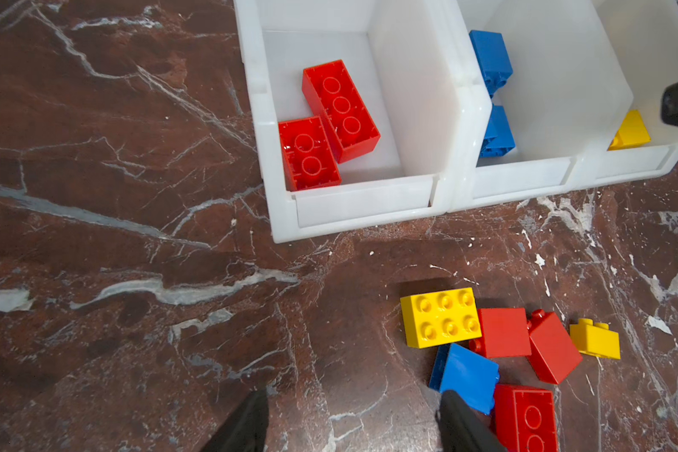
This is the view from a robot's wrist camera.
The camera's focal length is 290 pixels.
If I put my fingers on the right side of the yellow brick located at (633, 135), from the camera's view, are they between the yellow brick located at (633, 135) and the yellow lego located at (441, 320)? no
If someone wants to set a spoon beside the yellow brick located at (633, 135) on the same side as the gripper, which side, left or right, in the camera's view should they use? left
